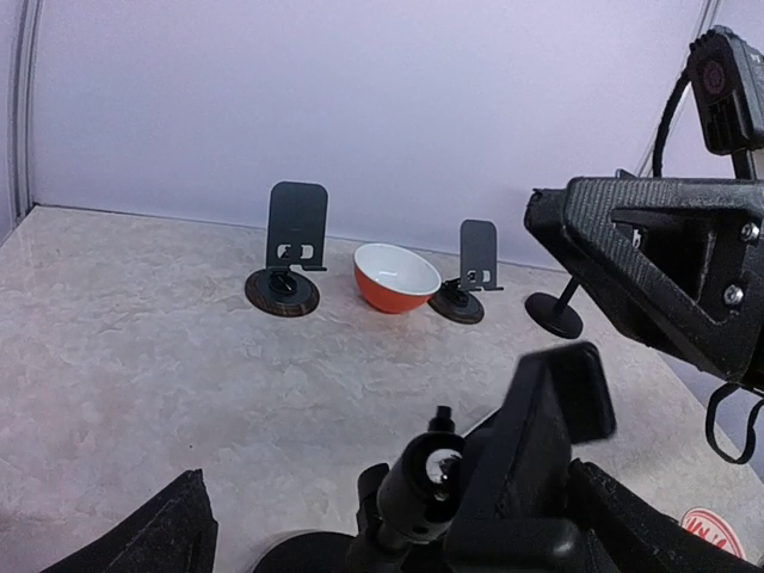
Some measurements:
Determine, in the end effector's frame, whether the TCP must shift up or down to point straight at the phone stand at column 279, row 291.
down
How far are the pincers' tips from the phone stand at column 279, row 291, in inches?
about 16.6 inches
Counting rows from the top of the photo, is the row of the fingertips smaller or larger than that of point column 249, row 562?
smaller
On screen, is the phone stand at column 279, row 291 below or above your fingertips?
above
